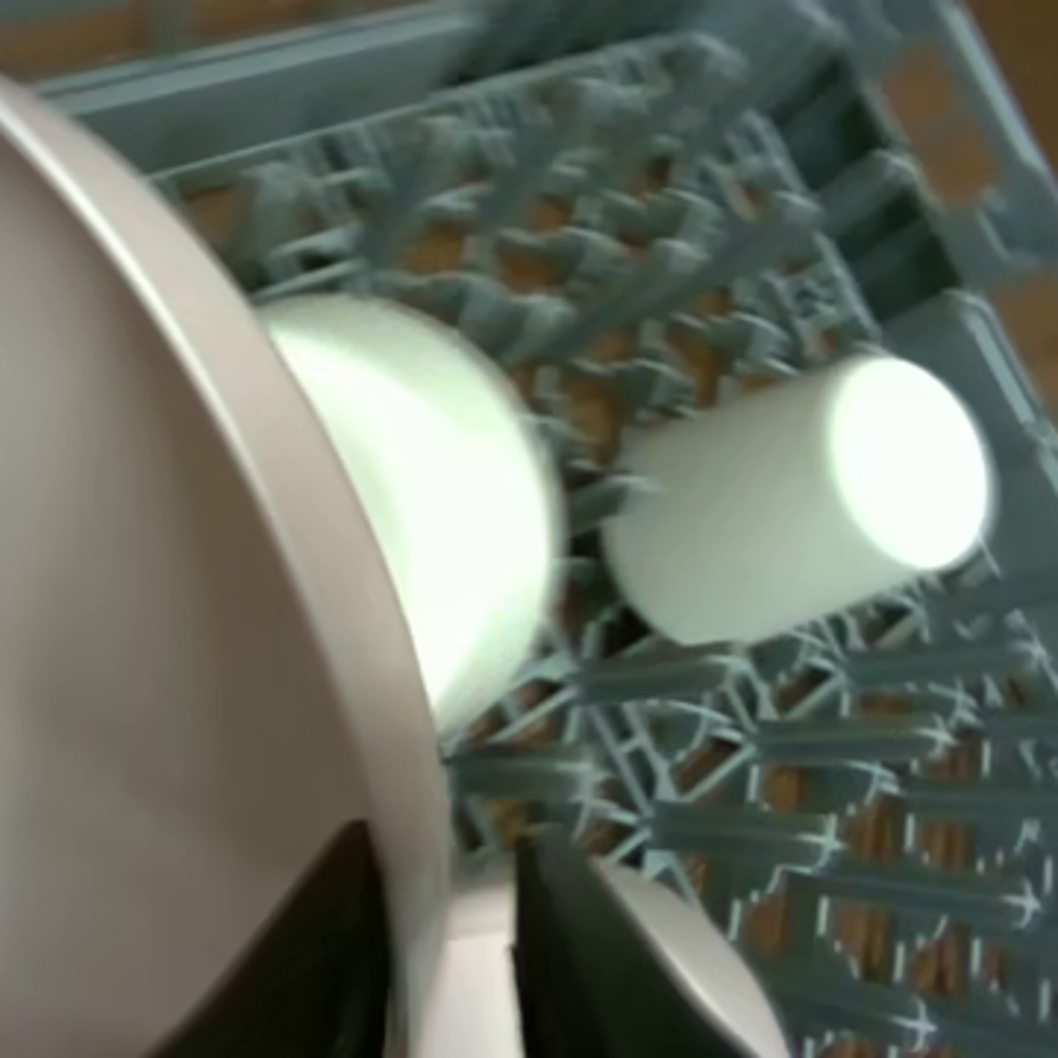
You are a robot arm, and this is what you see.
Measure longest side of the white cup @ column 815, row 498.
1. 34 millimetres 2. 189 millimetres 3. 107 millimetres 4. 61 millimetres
3
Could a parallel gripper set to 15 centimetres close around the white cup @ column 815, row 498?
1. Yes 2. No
1
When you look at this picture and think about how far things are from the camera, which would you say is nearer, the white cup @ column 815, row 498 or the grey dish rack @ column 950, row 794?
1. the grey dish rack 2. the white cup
2
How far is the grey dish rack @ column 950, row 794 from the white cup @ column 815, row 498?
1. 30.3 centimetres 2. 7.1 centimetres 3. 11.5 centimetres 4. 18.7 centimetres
4
